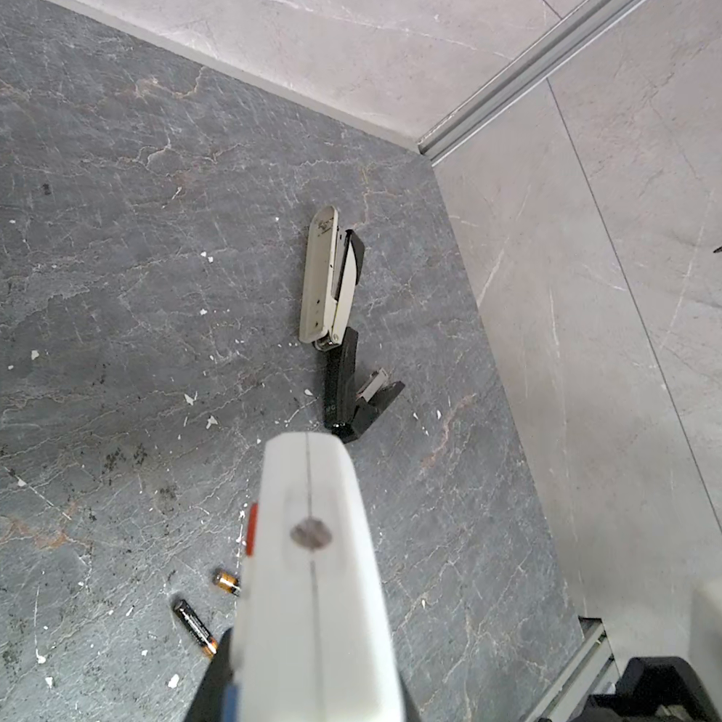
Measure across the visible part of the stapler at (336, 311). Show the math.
Actual span ≈ 21.8 cm
Opposite edges: (311, 222), (369, 425)
Apparent span = sqrt((369 - 311)^2 + (425 - 222)^2) = 211 px
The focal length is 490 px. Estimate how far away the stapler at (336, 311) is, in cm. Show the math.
Distance = focal length * actual span / apparent span = 490 * 21.8 / 211 = 50.6 cm
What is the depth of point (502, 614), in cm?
56.2
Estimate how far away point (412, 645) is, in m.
0.46
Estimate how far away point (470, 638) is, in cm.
51.5
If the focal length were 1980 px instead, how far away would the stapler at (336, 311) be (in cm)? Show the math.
Distance = focal length * actual span / apparent span = 1980 * 21.8 / 211 = 204.6 cm
